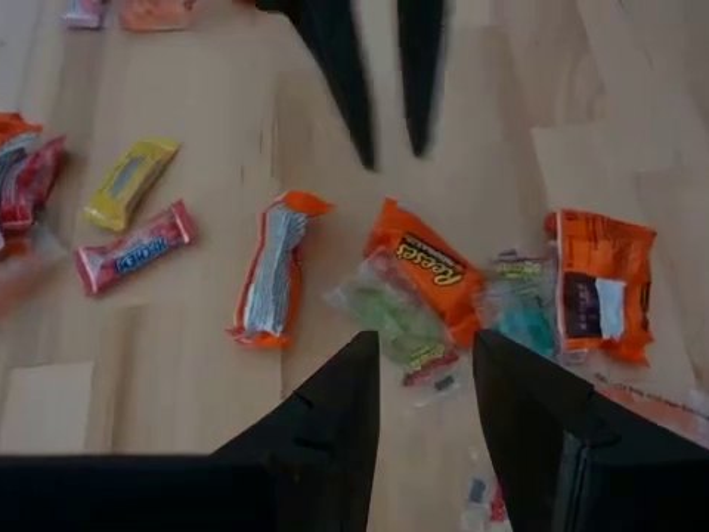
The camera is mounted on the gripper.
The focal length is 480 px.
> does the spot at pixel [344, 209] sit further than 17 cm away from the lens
Yes
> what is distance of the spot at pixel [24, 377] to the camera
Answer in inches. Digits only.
9.3
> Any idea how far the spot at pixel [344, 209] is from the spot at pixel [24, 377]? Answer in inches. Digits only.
7.0
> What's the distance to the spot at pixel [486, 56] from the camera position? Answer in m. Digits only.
0.276
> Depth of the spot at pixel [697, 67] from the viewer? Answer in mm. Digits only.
259
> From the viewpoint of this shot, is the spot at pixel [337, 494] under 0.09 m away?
Yes
